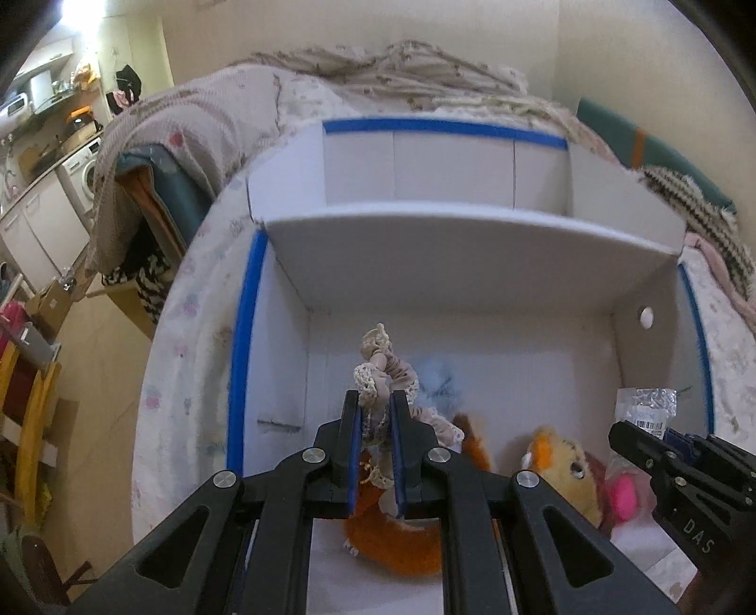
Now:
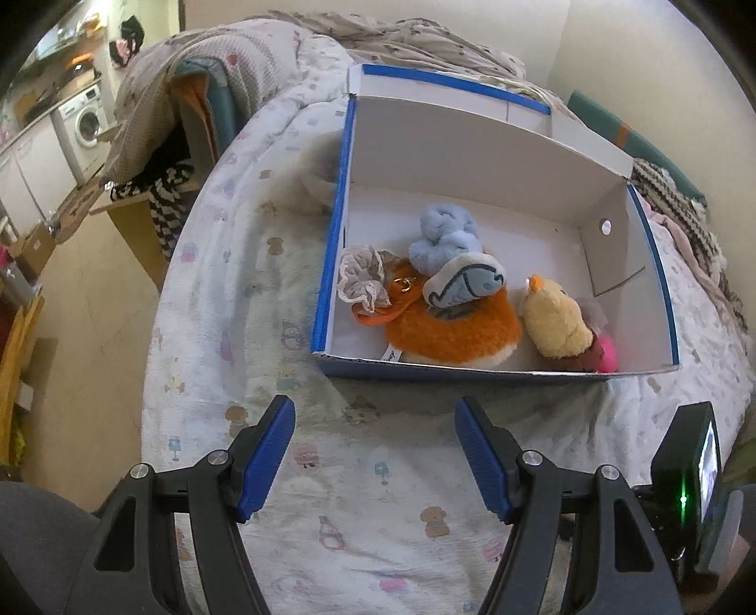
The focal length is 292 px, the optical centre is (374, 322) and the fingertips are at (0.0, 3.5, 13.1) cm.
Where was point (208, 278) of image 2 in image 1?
[170, 436]
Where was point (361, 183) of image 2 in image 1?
[321, 308]
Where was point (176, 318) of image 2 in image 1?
[148, 475]
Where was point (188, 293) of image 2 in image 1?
[156, 449]
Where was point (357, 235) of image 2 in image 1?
[319, 390]
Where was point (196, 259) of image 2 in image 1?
[160, 405]
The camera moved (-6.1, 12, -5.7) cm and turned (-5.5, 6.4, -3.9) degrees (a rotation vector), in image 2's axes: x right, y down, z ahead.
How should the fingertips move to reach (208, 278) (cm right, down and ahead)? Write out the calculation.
Same point in image 1: (170, 436)
Lens distortion: too large to triangulate
Depth ≈ 25.6 cm
Right of the camera ≈ -16.6 cm
Down from the camera ≈ -4.3 cm
Offset = (right, down, depth) − fingertips = (-16.6, -4.3, 25.6) − (0.0, 3.5, 13.1) = (-16.6, -7.8, 12.5) cm
Would the fingertips close on that exact spot? no
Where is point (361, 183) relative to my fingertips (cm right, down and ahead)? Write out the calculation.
Same point in image 1: (321, 308)
Lens distortion: too large to triangulate
Depth ≈ 31.1 cm
Right of the camera ≈ -1.6 cm
Down from the camera ≈ -16.1 cm
Offset = (right, down, depth) − fingertips = (-1.6, -16.1, 31.1) − (0.0, 3.5, 13.1) = (-1.6, -19.6, 18.0) cm
Would the fingertips close on that exact spot? no
